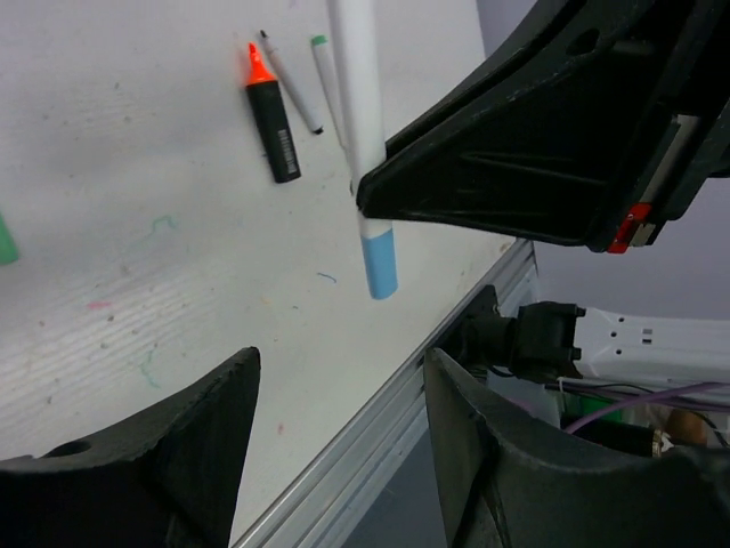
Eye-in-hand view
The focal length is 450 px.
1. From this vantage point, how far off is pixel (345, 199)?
About 41.1cm
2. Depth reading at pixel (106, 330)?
About 25.1cm
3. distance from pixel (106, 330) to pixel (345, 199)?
About 22.8cm
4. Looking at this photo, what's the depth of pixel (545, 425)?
About 8.6cm
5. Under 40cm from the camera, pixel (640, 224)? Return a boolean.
True
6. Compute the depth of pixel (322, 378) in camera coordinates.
About 38.8cm
